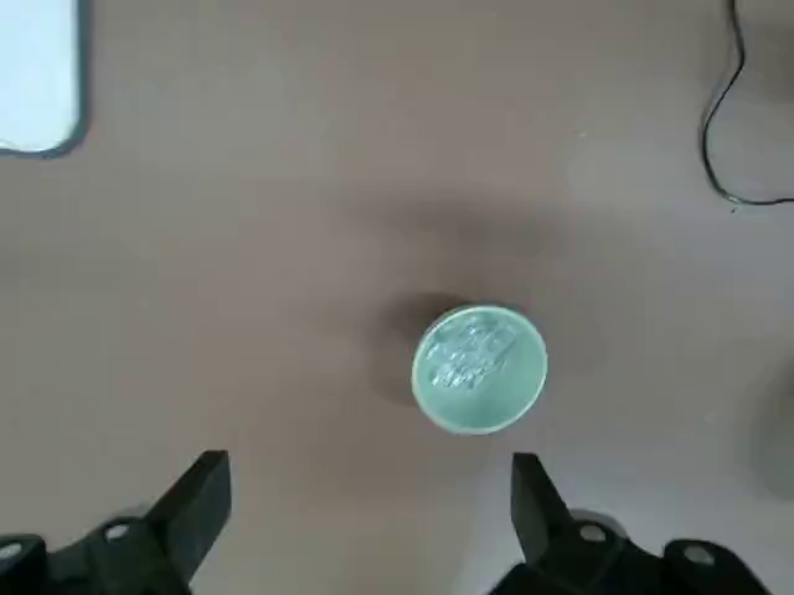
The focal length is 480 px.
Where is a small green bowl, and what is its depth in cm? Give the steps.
Location: (486, 409)
Edge pixels: (412, 370), (546, 370)
Size in pixels = 546 - 412 = 134 px
True size ~ 11.9 cm
Distance = focal length * true size / size in pixels = 480 * 11.9 / 134 = 42.6 cm
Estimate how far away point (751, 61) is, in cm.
42.3
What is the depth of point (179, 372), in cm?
45.5
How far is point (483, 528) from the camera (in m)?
0.537
